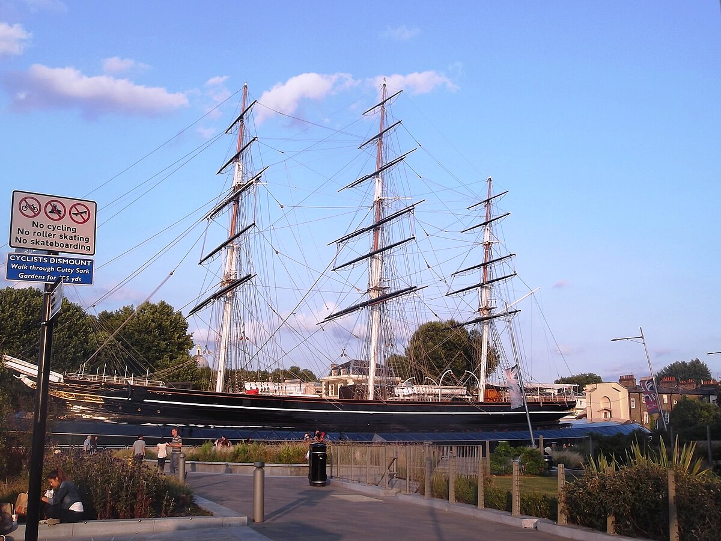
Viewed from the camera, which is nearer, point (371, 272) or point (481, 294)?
point (371, 272)

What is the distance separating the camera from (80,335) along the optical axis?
202 ft

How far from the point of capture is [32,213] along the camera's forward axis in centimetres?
793

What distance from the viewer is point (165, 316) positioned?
6769cm

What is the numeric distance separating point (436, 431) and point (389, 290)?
39.4ft

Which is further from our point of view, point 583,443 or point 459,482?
point 583,443

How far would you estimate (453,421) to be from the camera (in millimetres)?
57594

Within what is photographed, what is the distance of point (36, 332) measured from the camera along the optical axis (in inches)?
2258

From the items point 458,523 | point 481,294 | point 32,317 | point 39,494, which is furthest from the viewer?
point 481,294

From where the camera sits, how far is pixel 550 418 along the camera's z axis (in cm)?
6631

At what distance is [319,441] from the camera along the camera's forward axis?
23469 mm

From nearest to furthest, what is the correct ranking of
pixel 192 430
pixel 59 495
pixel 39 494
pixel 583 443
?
pixel 39 494, pixel 59 495, pixel 583 443, pixel 192 430

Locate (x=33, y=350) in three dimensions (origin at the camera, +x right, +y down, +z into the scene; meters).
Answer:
(-26.44, 6.45, 58.44)

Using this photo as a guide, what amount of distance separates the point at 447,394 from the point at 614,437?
121 feet

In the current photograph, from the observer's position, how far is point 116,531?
426 inches

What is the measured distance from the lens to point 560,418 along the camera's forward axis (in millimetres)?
67938

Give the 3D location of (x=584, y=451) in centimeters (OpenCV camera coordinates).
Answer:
(825, 666, 2653)

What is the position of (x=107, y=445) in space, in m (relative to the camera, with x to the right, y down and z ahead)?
(-13.57, 9.36, 38.69)

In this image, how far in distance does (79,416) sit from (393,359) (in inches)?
1457

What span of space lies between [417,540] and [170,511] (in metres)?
4.29

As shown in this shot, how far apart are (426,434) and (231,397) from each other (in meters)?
16.3

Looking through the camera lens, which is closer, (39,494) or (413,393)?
(39,494)

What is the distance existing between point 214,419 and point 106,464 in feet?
110
